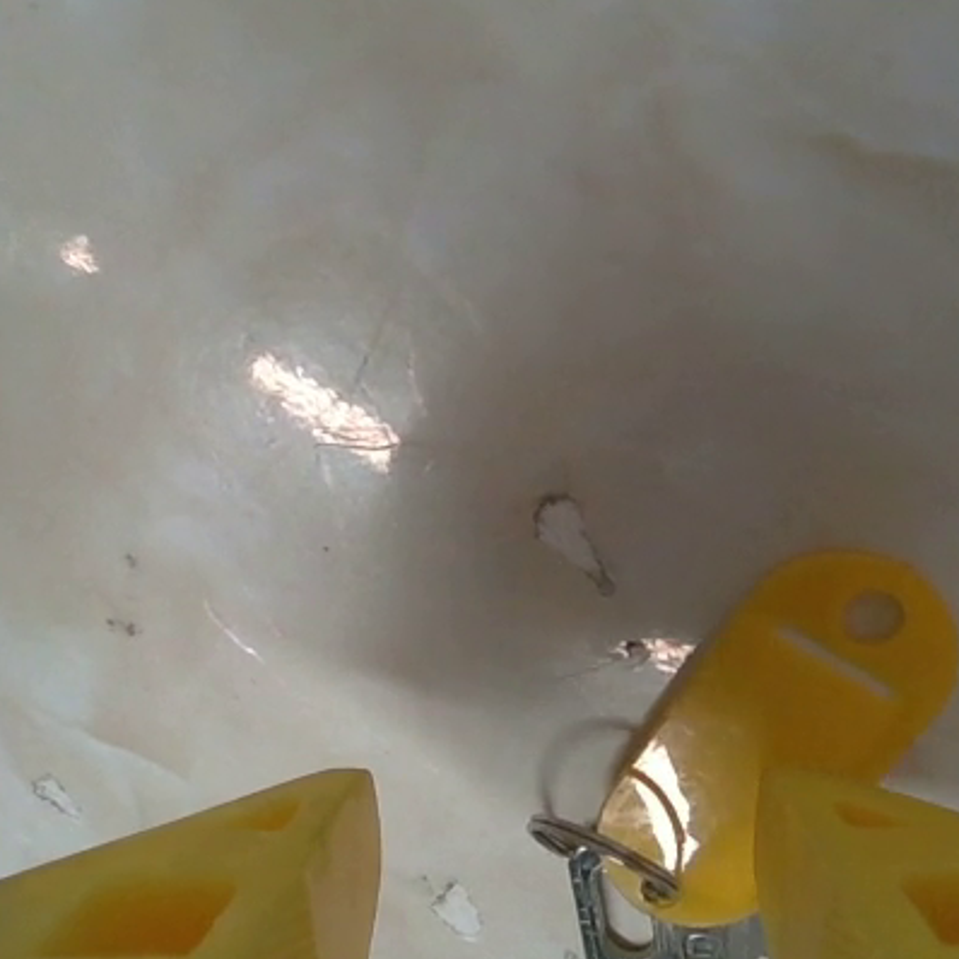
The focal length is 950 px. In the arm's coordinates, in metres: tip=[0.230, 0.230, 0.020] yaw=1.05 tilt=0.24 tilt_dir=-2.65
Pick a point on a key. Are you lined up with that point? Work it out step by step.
Key: pixel (803, 685)
Going straight down, the gripper lands at: (590, 739)
Error right in the image ≈ 0.023 m
Error up in the image ≈ 0.011 m
Image right, in the arm's axes = (cos(yaw), sin(yaw)) = (cos(1.05), sin(1.05)) = (0.498, 0.867)
Image up, in the arm's axes = (-sin(yaw), cos(yaw)) = (-0.867, 0.498)
Move = error right × image right + error up × image up = 0.023 × (0.498, 0.867) + 0.011 × (-0.867, 0.498) = (0.002, 0.025) m
New position = tip + move = (0.230, 0.230) + (0.002, 0.025) = (0.232, 0.255) m
Distance to move = √(0.002² + 0.025²) = 0.025 m
Lined up (within 0.02 m)? 0.025 ≥ 0.02, so no
